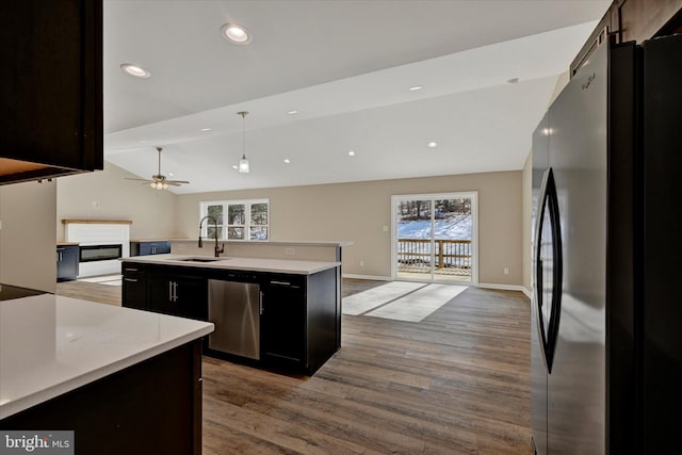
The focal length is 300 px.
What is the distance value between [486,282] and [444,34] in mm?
5485

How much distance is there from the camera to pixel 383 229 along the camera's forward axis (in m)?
7.23

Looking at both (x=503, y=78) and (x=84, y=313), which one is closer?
(x=84, y=313)

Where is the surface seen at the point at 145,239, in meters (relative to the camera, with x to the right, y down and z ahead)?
(-5.83, 0.35, 9.02)

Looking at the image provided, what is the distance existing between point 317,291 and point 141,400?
1.86 metres

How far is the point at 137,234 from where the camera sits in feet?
30.0

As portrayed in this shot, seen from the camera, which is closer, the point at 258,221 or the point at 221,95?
the point at 221,95

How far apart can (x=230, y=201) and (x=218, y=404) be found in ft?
25.9

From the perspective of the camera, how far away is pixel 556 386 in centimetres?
117

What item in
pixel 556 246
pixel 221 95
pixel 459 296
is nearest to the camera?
pixel 556 246

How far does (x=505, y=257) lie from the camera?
243 inches

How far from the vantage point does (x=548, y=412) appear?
51.2 inches

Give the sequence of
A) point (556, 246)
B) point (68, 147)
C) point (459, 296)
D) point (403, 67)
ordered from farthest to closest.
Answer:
point (459, 296)
point (403, 67)
point (556, 246)
point (68, 147)

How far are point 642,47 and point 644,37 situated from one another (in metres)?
0.42

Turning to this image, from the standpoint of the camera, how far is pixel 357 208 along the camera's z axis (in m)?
7.52

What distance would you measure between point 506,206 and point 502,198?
173 mm

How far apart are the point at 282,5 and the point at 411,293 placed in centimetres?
502

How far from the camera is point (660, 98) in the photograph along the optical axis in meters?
0.74

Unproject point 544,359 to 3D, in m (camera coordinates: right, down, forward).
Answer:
(0.90, 0.59, 1.34)

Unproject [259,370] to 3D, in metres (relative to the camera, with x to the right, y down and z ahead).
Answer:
(-0.73, 1.28, 2.71)

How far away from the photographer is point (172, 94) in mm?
2988

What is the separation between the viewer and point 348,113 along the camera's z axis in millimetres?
4914
